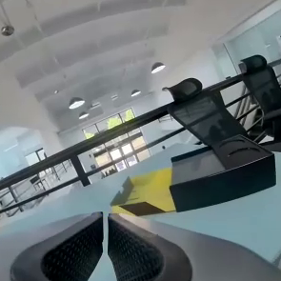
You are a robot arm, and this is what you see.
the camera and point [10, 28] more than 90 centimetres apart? yes
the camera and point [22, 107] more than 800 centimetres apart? no
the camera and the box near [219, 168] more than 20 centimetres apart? yes
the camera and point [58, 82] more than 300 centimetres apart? yes
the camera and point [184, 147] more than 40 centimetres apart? yes
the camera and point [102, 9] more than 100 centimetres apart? yes
